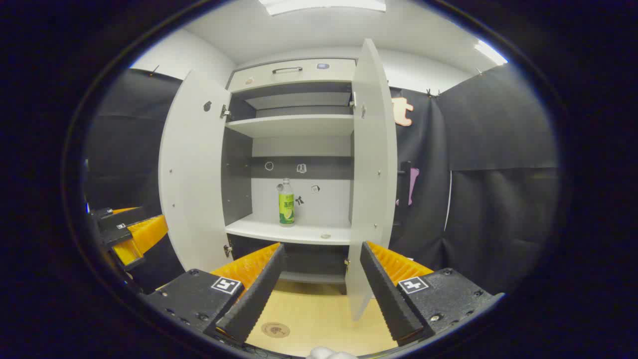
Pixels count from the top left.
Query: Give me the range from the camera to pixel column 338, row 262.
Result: approximately 65.4 cm
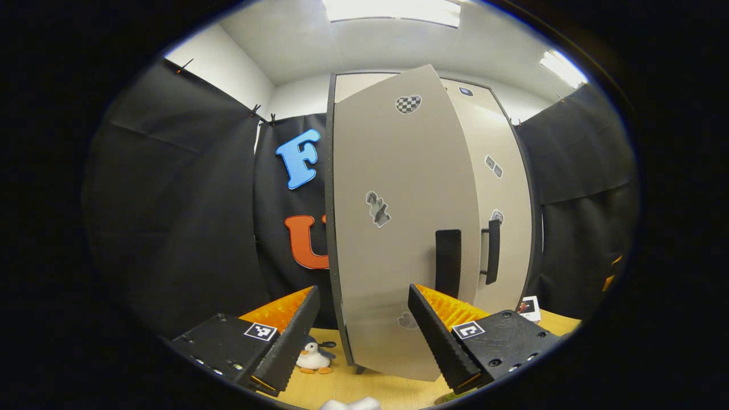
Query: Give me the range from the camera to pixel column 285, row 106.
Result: approximately 126.7 cm
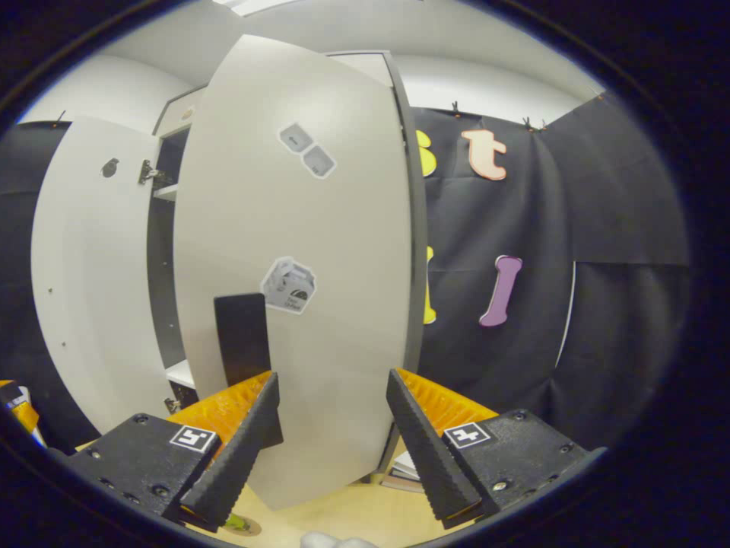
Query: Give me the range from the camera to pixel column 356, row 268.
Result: approximately 26.7 cm
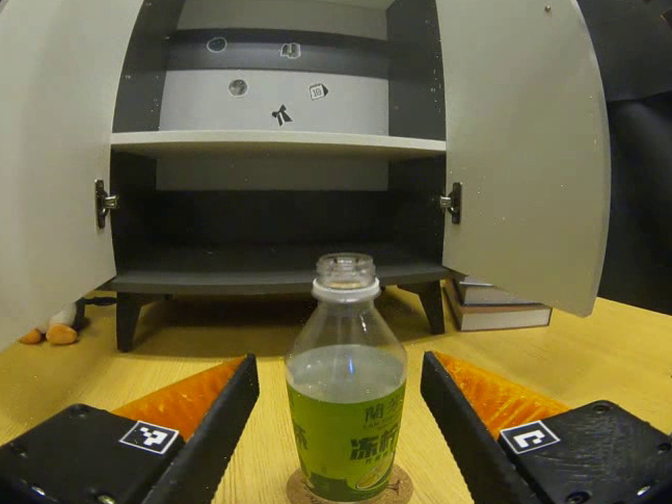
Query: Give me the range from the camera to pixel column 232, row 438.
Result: approximately 10.9 cm
